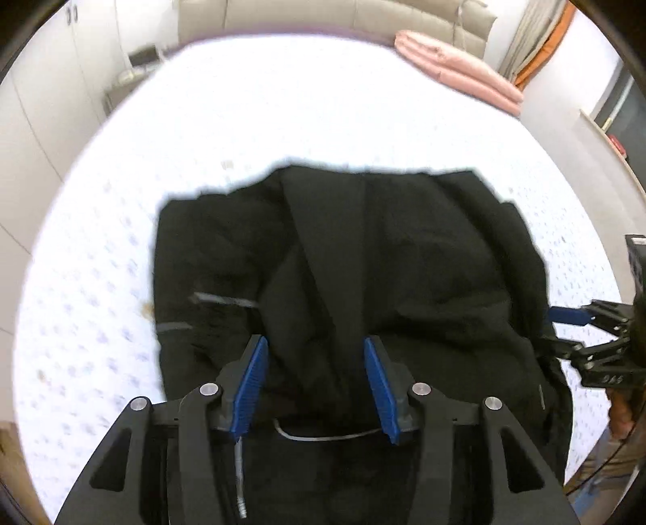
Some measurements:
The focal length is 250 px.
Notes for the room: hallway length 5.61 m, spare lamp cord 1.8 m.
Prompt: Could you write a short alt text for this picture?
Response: A gripper with blue pads reaches over dark fabric spread out in a bedroom.

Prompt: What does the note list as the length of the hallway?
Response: 5.61 m

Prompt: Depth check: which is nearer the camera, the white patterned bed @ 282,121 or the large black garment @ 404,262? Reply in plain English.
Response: In the comparison between the white patterned bed @ 282,121 and the large black garment @ 404,262, the closer to the camera is the large black garment.

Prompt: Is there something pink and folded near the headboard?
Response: Yes, a folded pink item lies near the headboard.

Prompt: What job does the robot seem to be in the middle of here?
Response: Handling or folding clothing

